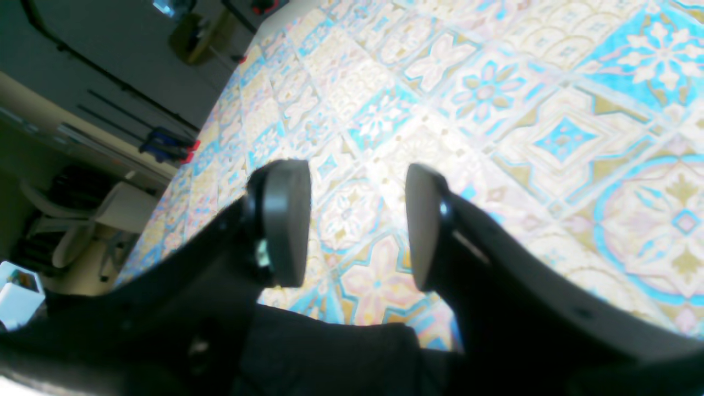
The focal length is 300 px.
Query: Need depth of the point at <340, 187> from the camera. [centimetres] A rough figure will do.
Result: About 35 centimetres
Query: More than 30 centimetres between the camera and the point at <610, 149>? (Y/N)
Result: N
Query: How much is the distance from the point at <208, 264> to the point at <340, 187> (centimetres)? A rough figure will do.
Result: About 28 centimetres
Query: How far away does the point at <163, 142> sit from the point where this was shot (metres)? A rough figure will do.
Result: About 0.76 metres
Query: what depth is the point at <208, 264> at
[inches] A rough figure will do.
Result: About 3 inches
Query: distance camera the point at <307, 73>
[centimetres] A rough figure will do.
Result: About 55 centimetres
